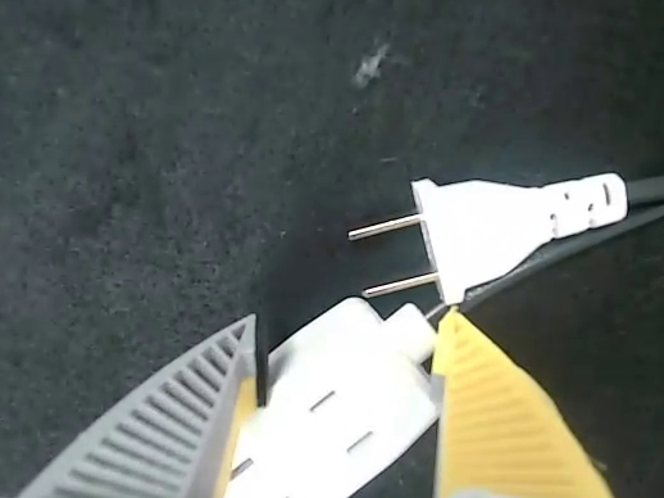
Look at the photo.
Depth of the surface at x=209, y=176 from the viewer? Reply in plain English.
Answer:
Relative to the camera, the surface at x=209, y=176 sits at a depth of 0.122m.
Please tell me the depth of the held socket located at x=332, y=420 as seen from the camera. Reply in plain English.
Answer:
The held socket located at x=332, y=420 sits 0.120m from the camera.
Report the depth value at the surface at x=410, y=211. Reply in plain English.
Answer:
Looking through the camera, the surface at x=410, y=211 is about 0.124m away.
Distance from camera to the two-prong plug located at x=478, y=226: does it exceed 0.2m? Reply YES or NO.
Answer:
NO
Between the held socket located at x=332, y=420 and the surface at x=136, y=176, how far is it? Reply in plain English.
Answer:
The direct distance between the surface at x=136, y=176 and the held socket located at x=332, y=420 works out to 0.065m.
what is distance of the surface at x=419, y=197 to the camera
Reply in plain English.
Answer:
The distance between the lens and the surface at x=419, y=197 is 0.120m.
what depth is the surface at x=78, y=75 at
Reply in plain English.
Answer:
The distance from the camera to the surface at x=78, y=75 is 0.115m.
